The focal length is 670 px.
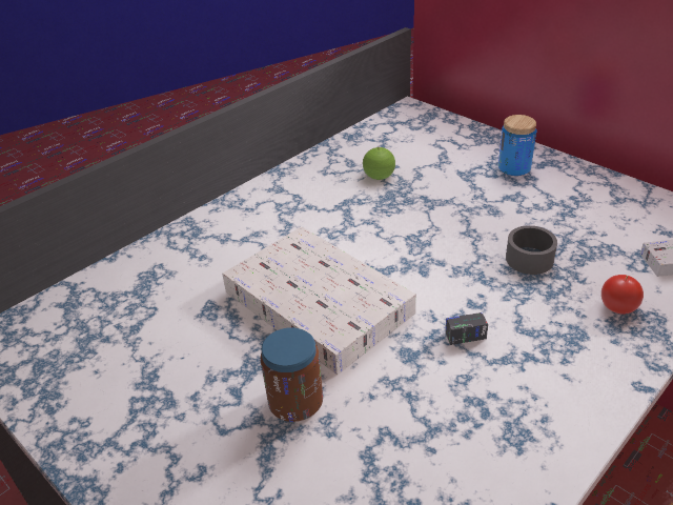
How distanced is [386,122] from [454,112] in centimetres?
21.9

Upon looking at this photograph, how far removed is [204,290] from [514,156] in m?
0.746

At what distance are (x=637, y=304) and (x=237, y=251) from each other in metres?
0.762

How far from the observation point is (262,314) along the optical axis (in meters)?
1.202

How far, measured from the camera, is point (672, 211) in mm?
1401

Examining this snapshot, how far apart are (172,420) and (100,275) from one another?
0.417 metres

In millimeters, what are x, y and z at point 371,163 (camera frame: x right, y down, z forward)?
(79, -200, 1516)

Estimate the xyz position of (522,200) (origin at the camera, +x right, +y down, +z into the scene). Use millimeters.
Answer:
(407, -114, 1463)

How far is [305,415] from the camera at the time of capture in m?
1.022

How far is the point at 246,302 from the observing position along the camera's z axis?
1229 millimetres

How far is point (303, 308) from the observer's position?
3.803ft

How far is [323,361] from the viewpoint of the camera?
1114 mm

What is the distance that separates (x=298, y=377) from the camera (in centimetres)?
96.7

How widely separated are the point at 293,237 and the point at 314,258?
81 mm

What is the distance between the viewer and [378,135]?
1.727m

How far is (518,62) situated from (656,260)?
64.5cm

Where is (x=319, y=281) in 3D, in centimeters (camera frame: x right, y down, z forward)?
(-3.1, 5.2, 121.3)

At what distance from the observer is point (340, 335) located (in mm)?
1105
